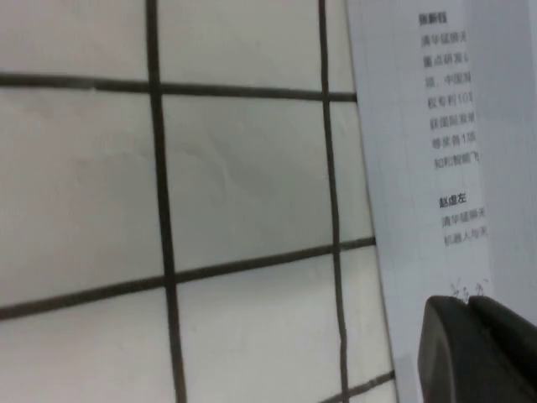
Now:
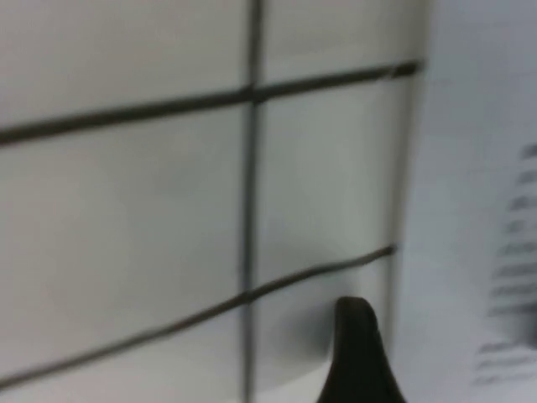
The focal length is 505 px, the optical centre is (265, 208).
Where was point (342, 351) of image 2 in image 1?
on the gripper
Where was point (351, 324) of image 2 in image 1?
on the gripper
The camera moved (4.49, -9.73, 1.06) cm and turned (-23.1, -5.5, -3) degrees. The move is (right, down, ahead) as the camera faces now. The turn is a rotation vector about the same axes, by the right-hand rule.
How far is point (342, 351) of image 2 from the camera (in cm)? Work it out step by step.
Same point in image 1: it moves with the camera, so can't triangulate
Depth ≈ 8.7 cm
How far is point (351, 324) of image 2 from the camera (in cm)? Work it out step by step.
Same point in image 1: it moves with the camera, so can't triangulate
Depth ≈ 9.6 cm
